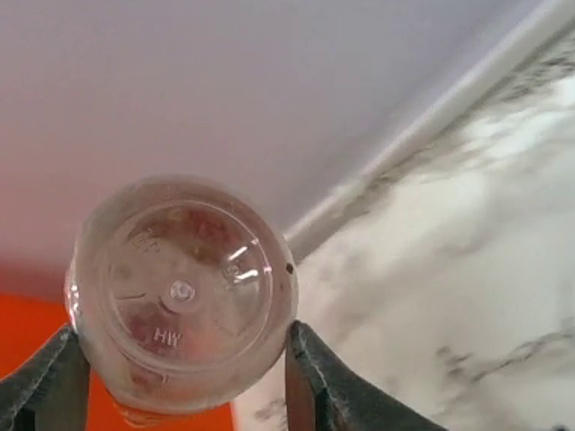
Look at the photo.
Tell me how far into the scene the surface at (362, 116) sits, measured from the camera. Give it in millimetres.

277 millimetres

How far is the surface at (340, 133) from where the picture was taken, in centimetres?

28.6 centimetres

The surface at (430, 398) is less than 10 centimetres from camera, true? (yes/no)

no

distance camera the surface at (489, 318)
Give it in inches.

8.3 inches

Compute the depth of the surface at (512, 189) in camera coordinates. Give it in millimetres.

213 millimetres

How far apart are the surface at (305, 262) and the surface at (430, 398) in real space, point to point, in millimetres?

121 millimetres

